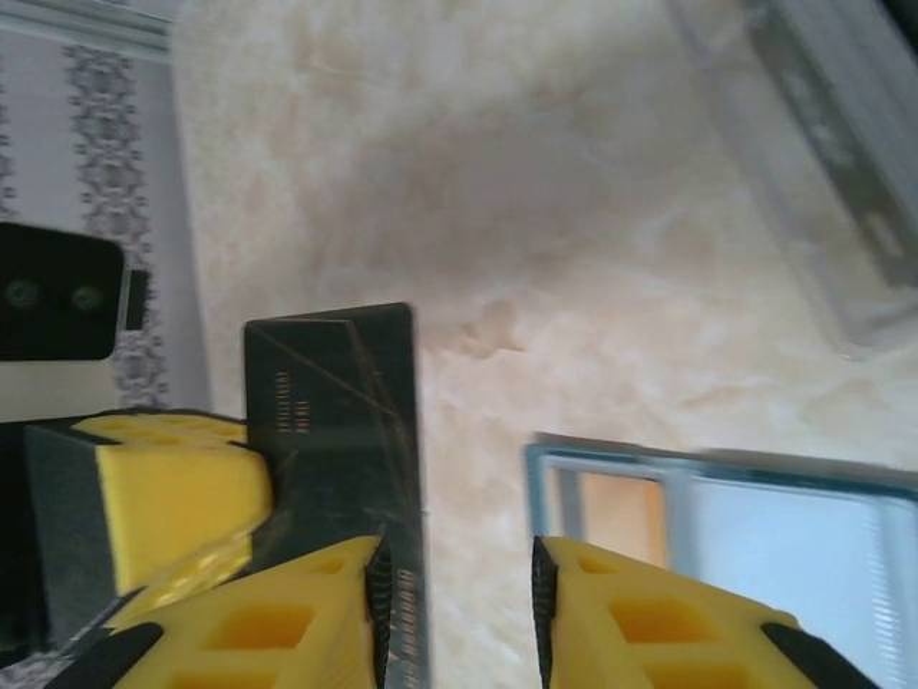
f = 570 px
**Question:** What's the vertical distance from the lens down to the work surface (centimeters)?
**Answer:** 18.6 centimeters

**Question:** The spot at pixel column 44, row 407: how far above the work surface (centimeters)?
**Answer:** 18.0 centimeters

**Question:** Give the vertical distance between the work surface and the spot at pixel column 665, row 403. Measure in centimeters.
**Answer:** 0.0 centimeters

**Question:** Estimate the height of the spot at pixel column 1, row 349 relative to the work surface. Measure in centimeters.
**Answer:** 18.8 centimeters

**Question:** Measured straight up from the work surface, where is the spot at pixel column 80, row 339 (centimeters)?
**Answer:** 16.8 centimeters

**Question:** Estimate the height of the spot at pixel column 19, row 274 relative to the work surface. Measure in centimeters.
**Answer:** 18.2 centimeters

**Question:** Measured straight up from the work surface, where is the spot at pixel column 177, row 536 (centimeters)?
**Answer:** 16.0 centimeters

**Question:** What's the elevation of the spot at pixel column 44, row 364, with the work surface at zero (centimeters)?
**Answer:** 17.8 centimeters

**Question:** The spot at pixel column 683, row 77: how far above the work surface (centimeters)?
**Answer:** 0.0 centimeters

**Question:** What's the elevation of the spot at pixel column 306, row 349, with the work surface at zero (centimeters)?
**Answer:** 13.1 centimeters

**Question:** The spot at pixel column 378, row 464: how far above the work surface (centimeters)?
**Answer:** 12.5 centimeters

